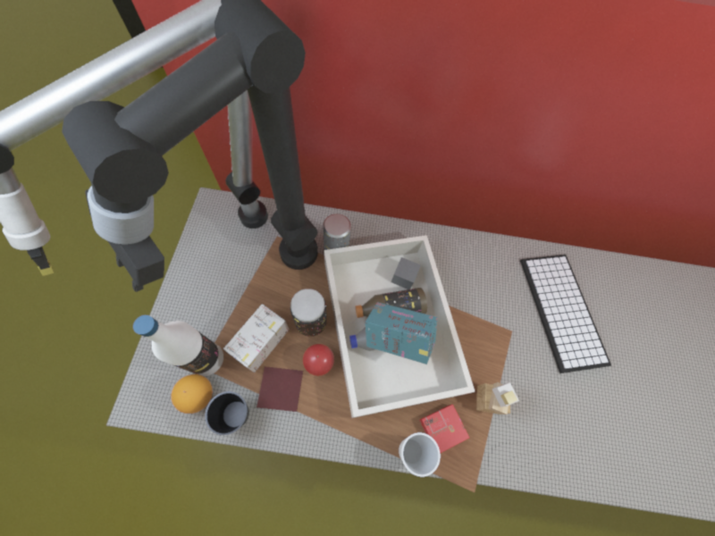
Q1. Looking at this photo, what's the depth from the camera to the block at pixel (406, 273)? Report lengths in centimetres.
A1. Depth: 88.5 centimetres.

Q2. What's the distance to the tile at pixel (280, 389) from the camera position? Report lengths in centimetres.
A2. The camera is 80.9 centimetres from the tile at pixel (280, 389).

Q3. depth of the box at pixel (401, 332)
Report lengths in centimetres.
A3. 71.3 centimetres from the camera.

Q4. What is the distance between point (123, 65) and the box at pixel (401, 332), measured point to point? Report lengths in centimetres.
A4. Roughly 62.2 centimetres.

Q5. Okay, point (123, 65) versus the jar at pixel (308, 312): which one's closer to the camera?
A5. That would be point (123, 65).

